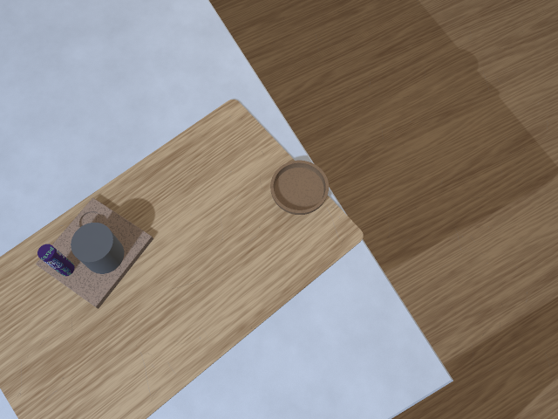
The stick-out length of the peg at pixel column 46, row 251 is 5.7cm.
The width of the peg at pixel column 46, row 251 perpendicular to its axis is 1.7cm.
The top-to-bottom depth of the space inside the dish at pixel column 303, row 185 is 0.9cm.
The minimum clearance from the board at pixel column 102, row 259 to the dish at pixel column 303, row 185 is 14.1cm.
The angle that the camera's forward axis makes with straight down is 23°.
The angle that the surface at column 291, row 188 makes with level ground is 0°.
